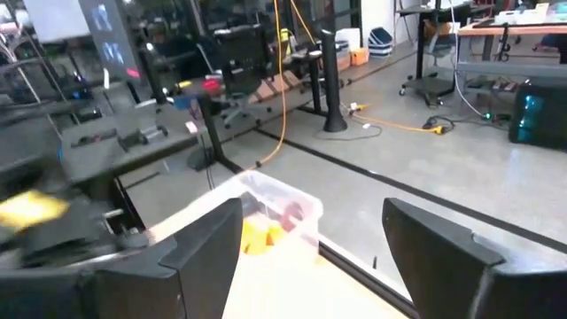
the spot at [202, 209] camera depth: 65.9 centimeters
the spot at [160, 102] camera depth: 140.3 centimeters
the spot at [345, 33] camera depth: 534.1 centimeters
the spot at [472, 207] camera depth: 193.7 centimeters
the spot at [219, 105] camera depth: 377.4 centimeters
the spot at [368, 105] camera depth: 374.6 centimeters
